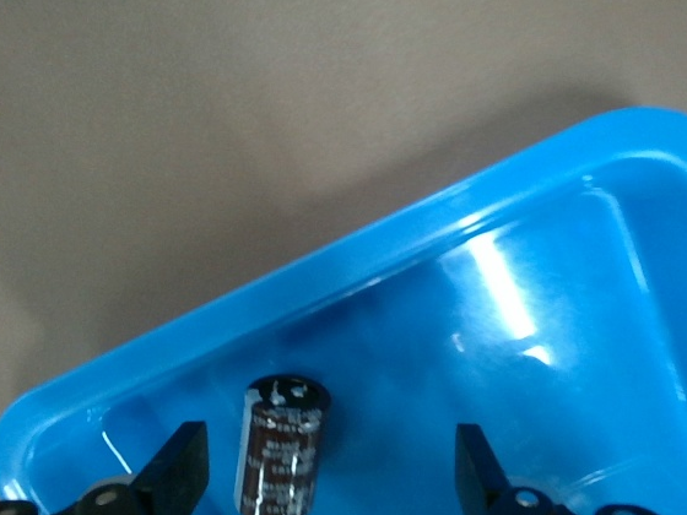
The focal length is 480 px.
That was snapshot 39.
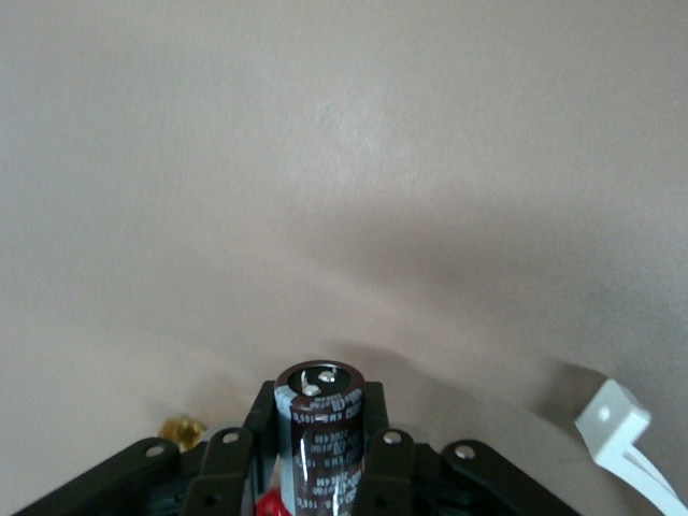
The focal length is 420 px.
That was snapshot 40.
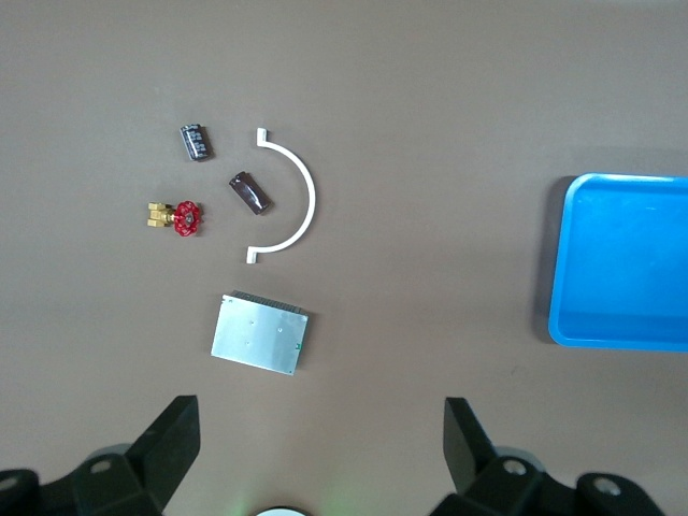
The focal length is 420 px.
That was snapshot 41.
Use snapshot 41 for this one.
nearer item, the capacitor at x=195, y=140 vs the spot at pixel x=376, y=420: capacitor at x=195, y=140
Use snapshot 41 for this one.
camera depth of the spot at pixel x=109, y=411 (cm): 68.4
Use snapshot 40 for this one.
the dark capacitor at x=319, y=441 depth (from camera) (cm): 12.5
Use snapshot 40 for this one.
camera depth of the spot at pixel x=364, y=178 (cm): 17.7
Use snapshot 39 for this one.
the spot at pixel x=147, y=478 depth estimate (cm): 11.8
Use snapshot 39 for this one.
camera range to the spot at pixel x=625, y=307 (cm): 16.9
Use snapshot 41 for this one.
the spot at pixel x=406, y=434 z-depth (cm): 69.2
